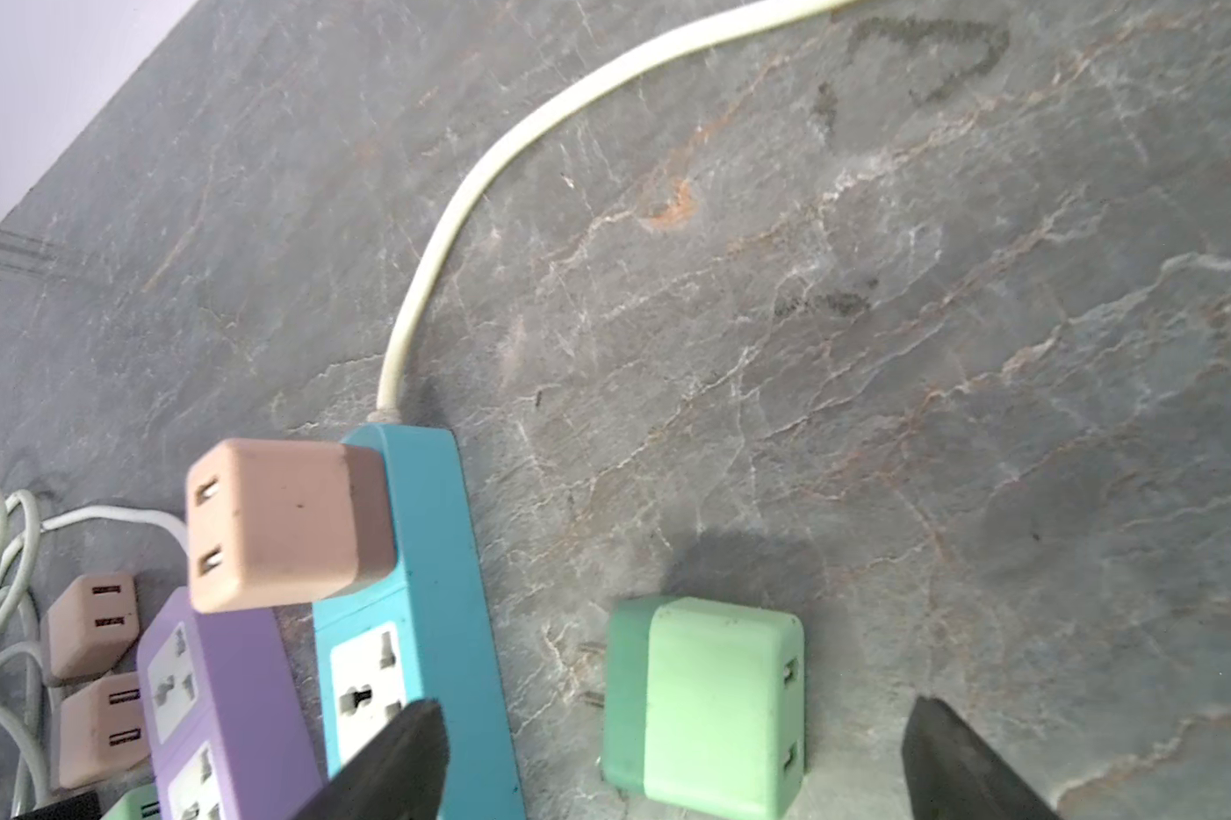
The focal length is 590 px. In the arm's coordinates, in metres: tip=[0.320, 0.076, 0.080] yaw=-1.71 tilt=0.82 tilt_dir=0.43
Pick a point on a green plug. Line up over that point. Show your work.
Green plug: at (701, 662)
Spot straight below the gripper: (761, 676)
Error right in the image ~ -0.014 m
Error up in the image ~ 0.002 m
Image right, in the arm's axes = (cos(yaw), sin(yaw)) = (cos(-1.71), sin(-1.71)) = (-0.139, -0.990)
Image up, in the arm's axes = (-sin(yaw), cos(yaw)) = (0.990, -0.139)
Move = error right * image right + error up * image up = -0.014 * (-0.139, -0.990) + 0.002 * (0.990, -0.139) = (0.004, 0.014) m
Goal = tip + move = (0.320, 0.076) + (0.004, 0.014) = (0.324, 0.090) m
Distance to move = sqrt(0.004**2 + 0.014**2) = 0.015 m
Lined up already (within 0.02 m)? 0.015 < 0.02, so yes
